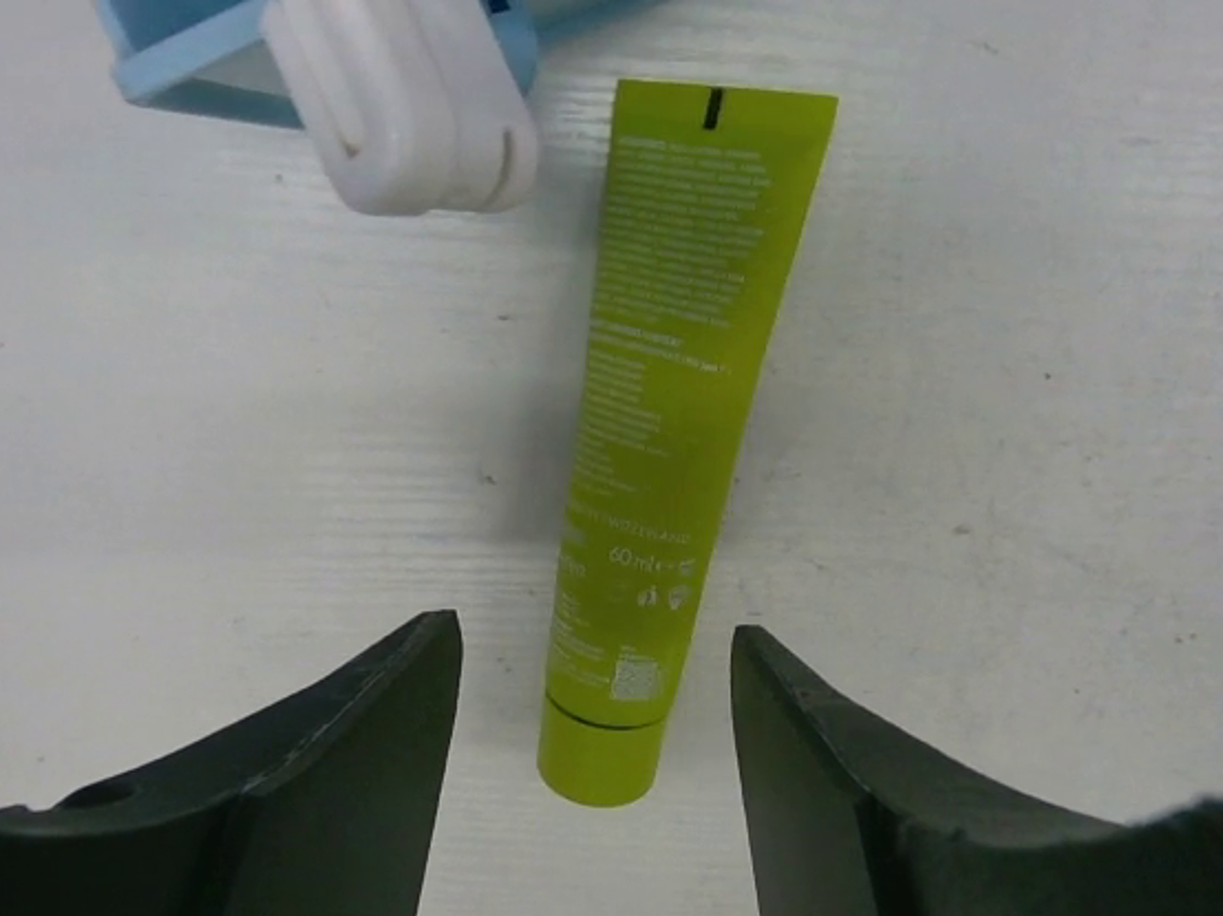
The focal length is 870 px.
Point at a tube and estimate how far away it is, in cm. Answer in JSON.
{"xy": [716, 166], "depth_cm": 15.6}
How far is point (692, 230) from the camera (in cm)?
15.9
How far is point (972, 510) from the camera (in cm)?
20.1
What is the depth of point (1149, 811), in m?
0.231
